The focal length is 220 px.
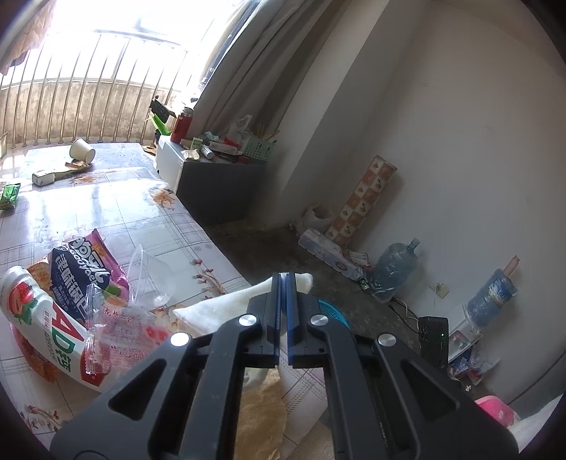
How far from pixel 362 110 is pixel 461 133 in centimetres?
80.8

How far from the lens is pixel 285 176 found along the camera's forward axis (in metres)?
1.372

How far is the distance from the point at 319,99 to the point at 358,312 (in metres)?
1.328

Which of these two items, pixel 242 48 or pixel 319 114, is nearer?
pixel 242 48

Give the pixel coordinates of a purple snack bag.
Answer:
(81,272)

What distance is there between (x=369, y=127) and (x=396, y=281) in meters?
1.219

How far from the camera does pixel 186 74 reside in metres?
1.568

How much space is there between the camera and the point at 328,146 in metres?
1.399

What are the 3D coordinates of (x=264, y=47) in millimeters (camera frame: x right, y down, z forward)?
(-124, -1034, 941)

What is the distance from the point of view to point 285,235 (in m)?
1.581

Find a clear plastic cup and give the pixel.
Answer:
[148,279]

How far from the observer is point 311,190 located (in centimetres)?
162.9

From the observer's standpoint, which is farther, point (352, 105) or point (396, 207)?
point (396, 207)

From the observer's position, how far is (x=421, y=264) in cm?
142.5

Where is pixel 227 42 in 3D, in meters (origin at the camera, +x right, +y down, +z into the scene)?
(-0.438, -1.386, 1.165)

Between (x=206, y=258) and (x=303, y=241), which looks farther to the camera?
(x=303, y=241)

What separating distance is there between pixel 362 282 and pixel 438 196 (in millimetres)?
861

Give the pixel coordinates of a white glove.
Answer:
(219, 308)

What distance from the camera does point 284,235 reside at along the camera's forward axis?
1.592 meters

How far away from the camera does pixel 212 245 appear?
0.415m
